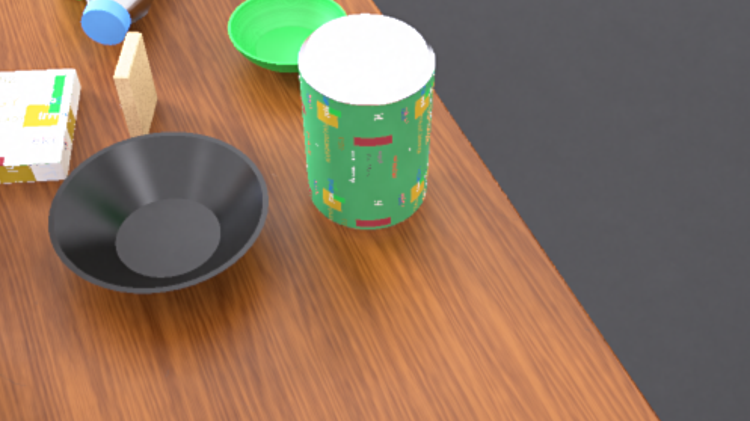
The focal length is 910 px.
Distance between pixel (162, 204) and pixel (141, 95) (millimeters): 77 millimetres
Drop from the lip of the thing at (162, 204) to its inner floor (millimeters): 27 millimetres
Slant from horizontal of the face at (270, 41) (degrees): 1°
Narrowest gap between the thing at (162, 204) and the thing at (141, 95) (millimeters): 26 millimetres
